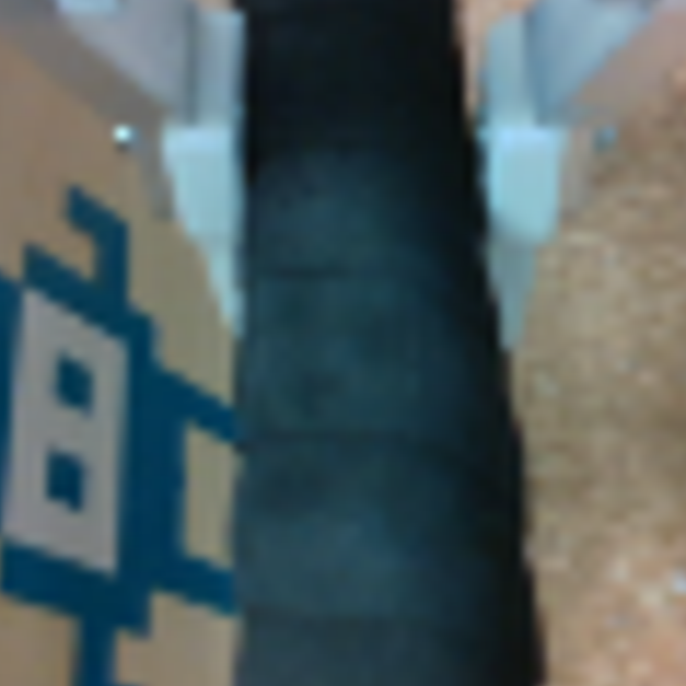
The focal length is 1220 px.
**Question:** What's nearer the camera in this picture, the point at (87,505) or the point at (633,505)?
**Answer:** The point at (87,505).

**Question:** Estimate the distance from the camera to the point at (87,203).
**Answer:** Its depth is about 165 millimeters.

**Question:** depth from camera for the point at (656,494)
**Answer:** The camera is 253 millimeters from the point at (656,494).

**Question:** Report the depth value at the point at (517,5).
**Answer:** 319 millimeters from the camera.

